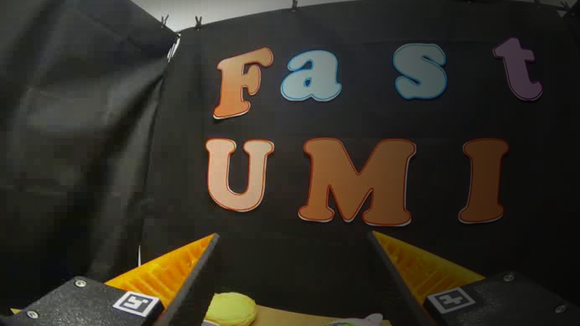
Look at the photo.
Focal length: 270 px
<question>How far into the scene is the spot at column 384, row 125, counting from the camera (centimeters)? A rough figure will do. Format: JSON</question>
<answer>{"estimate_cm": 85}</answer>
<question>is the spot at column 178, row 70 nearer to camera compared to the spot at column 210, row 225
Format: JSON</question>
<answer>{"estimate": false}</answer>
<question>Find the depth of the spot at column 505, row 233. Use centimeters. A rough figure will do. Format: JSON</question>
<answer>{"estimate_cm": 65}</answer>
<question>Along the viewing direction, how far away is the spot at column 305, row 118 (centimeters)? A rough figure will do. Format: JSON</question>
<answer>{"estimate_cm": 95}</answer>
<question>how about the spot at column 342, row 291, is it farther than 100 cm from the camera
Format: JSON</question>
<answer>{"estimate": false}</answer>
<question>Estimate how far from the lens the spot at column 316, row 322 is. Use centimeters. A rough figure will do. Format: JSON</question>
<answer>{"estimate_cm": 72}</answer>
